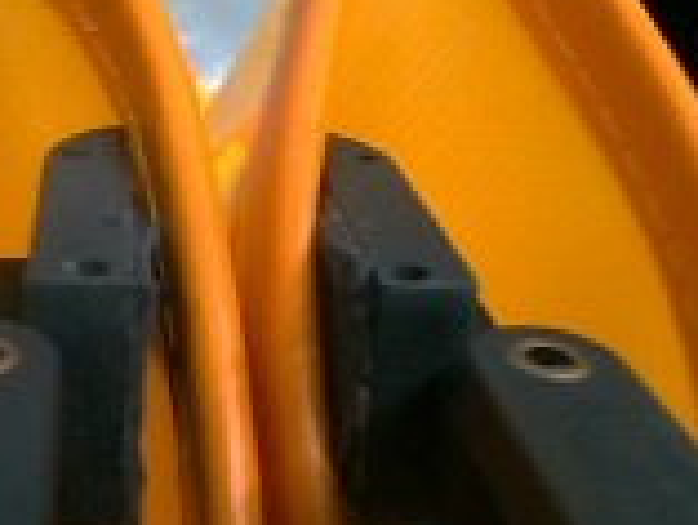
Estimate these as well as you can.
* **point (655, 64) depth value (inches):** 7.2
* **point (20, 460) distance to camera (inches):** 2.4
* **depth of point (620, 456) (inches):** 2.8
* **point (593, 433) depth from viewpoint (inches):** 2.9
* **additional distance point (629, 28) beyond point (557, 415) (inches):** 4.3
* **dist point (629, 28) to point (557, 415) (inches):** 5.0
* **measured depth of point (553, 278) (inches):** 7.3
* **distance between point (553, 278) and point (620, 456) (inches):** 4.6
